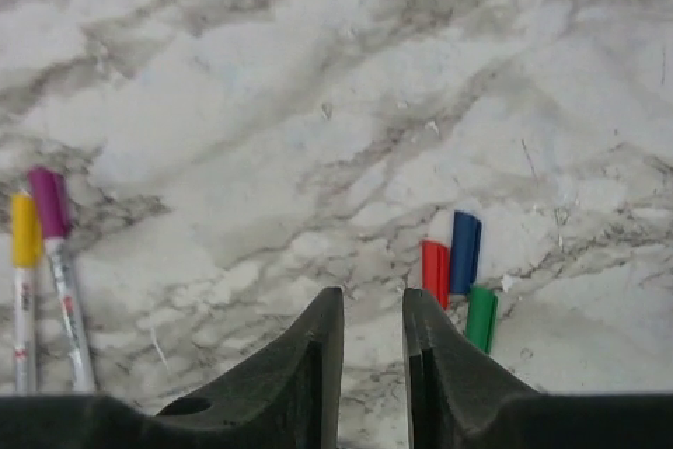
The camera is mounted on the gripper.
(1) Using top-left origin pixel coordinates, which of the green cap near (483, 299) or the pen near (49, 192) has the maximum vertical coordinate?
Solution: the green cap
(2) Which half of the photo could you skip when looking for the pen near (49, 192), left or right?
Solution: right
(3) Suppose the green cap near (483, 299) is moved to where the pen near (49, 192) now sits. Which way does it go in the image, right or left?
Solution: left
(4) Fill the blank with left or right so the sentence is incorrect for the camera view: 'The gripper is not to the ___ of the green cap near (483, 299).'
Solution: left
